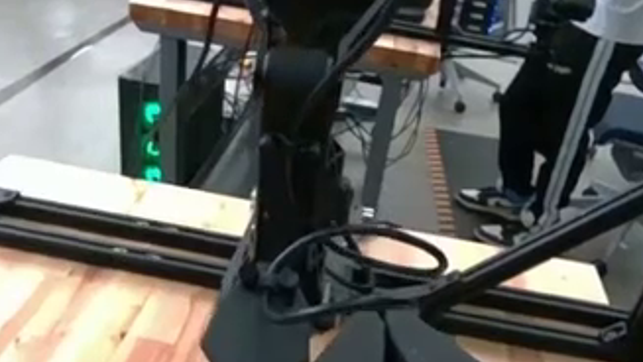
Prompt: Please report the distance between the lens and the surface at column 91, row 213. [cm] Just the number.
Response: 71.1

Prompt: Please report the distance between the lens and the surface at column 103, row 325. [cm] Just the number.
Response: 58.2

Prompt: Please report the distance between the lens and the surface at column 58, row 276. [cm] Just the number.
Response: 63.6

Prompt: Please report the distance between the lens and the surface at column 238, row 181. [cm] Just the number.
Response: 220.5

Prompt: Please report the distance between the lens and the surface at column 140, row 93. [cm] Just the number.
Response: 208.8

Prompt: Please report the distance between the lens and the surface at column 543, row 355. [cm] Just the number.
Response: 61.9

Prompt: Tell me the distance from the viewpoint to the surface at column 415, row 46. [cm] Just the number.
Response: 157.0

